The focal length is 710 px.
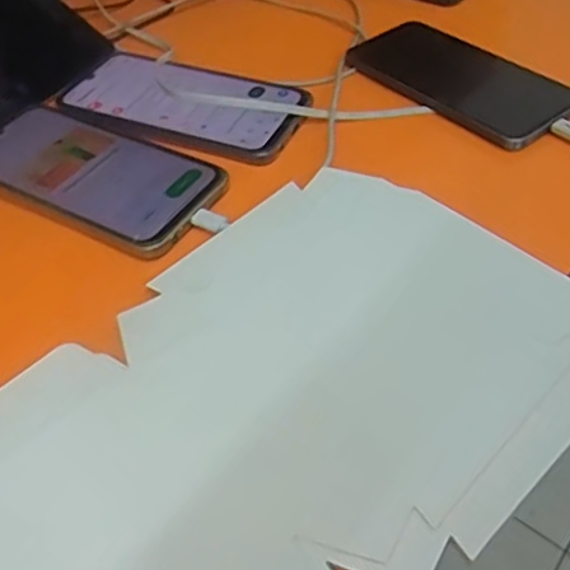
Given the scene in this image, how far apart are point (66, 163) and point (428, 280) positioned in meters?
0.23

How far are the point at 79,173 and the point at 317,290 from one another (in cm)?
17.2

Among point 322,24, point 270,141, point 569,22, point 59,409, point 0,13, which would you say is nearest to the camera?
point 59,409

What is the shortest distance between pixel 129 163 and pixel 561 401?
277 millimetres

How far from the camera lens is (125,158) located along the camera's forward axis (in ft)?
1.46

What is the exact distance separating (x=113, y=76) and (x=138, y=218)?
156 mm

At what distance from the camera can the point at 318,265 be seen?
1.220 feet

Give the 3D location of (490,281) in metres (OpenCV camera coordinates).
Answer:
(0.101, -0.003, 0.356)

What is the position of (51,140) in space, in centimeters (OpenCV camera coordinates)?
(-15.4, -9.6, 45.9)

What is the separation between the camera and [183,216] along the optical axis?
410 mm

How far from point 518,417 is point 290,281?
0.404 feet

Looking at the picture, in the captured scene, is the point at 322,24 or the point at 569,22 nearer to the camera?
the point at 322,24

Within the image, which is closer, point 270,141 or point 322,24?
point 270,141

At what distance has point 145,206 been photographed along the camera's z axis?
409 millimetres

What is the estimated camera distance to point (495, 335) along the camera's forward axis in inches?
13.50

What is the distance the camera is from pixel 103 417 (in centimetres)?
33.0

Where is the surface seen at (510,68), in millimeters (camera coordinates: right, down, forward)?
(158, -153, 486)

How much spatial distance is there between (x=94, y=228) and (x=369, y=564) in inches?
9.01

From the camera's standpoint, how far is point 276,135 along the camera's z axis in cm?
46.2

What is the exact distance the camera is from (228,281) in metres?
0.37

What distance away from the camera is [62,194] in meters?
0.42

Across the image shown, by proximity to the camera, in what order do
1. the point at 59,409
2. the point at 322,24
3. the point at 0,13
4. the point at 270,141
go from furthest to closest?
the point at 322,24 > the point at 0,13 > the point at 270,141 > the point at 59,409
